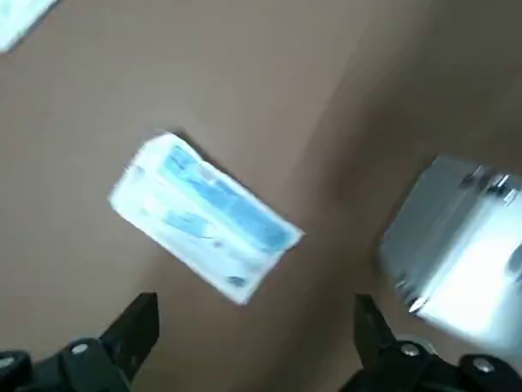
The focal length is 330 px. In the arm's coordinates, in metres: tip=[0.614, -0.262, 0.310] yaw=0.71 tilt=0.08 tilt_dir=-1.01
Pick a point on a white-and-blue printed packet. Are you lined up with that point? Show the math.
White-and-blue printed packet: at (206, 216)
Spot straight below the gripper: (275, 182)
Offset right in the image: about -0.097 m
Offset up in the image: about -0.046 m
Image right, in the arm's axes = (cos(yaw), sin(yaw)) = (cos(0.71), sin(0.71)) = (0.758, 0.652)
Image up, in the arm's axes = (-sin(yaw), cos(yaw)) = (-0.652, 0.758)
Move = offset right * image right + offset up * image up = -0.097 * (0.758, 0.652) + (-0.046) * (-0.652, 0.758) = (-0.044, -0.098) m
Goal = tip + move = (0.614, -0.262) + (-0.044, -0.098) = (0.570, -0.360) m
Length of the move = sqrt((-0.044)^2 + (-0.098)^2) = 0.107 m
Lined up (within 0.02 m)? 0.107 >= 0.02, so no
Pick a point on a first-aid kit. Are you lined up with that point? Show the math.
First-aid kit: at (467, 255)
Spot straight below the gripper: (275, 182)
Offset right in the image: about 0.185 m
Offset up in the image: about -0.043 m
Image right, in the arm's axes = (cos(yaw), sin(yaw)) = (cos(0.71), sin(0.71)) = (0.758, 0.652)
Image up, in the arm's axes = (-sin(yaw), cos(yaw)) = (-0.652, 0.758)
Move = offset right * image right + offset up * image up = 0.185 * (0.758, 0.652) + (-0.043) * (-0.652, 0.758) = (0.168, 0.088) m
Goal = tip + move = (0.614, -0.262) + (0.168, 0.088) = (0.782, -0.174) m
Length of the move = sqrt(0.168^2 + 0.088^2) = 0.190 m
Lined up (within 0.02 m)? 0.190 >= 0.02, so no
